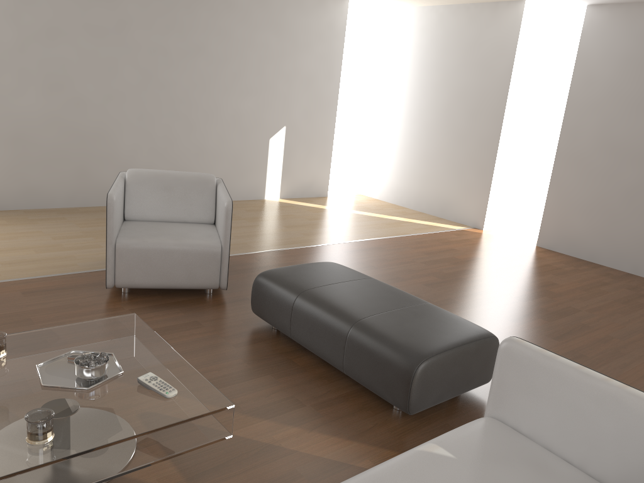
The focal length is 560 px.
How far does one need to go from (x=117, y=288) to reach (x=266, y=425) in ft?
5.86

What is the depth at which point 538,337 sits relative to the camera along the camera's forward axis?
3622mm

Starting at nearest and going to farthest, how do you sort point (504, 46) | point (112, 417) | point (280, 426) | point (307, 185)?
point (112, 417), point (280, 426), point (504, 46), point (307, 185)

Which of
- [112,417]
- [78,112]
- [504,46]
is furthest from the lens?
[504,46]

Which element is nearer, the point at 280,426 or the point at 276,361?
the point at 280,426

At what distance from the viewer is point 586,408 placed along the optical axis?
1.65m

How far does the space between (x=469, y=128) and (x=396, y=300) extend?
14.3 feet

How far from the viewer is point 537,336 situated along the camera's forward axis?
3642mm

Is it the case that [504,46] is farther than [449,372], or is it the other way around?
[504,46]

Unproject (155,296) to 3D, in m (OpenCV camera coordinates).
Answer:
(-1.08, 0.36, 3.60)

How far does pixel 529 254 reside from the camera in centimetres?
579

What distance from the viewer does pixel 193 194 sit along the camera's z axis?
405cm

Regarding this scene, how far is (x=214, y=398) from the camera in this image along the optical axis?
6.44 feet

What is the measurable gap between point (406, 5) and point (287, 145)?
2.40m

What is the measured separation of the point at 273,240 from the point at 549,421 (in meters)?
3.74

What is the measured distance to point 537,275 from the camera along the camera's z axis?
506cm

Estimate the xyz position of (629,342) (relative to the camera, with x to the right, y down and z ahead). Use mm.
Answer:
(2047, 671, 3709)

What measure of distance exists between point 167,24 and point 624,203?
4.94 m

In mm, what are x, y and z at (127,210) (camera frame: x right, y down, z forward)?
(-1370, -215, 3926)

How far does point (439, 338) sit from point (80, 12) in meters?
4.66

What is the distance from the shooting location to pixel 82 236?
185 inches

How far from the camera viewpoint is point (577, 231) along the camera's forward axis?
5843 mm
